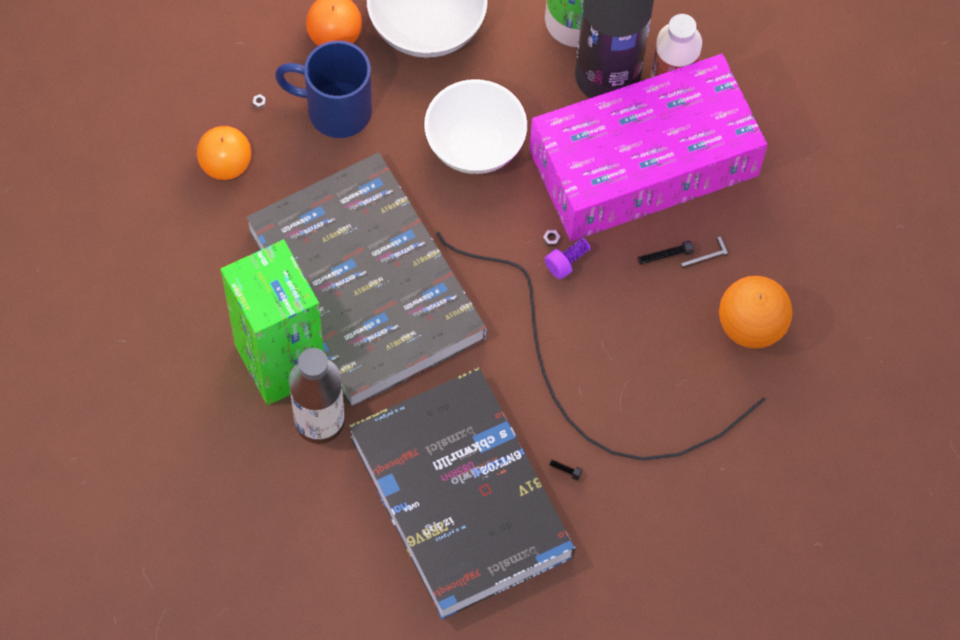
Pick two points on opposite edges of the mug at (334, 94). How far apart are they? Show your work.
Physical size ≈ 10.8 cm
Opposite edges: (312, 51), (355, 134)
Apparent size = sqrt((355 - 312)^2 + (134 - 51)^2) = 93 px
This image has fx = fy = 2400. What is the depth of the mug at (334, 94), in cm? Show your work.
Depth = focal length * physical size / apparent size = 2400 * 10.8 / 93 = 278.7 cm
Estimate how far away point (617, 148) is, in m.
2.635
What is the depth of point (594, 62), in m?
2.671
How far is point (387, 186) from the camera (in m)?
2.659
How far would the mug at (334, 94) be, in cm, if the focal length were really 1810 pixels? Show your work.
Depth = focal length * physical size / apparent size = 1810 * 10.8 / 93 = 210.2 cm
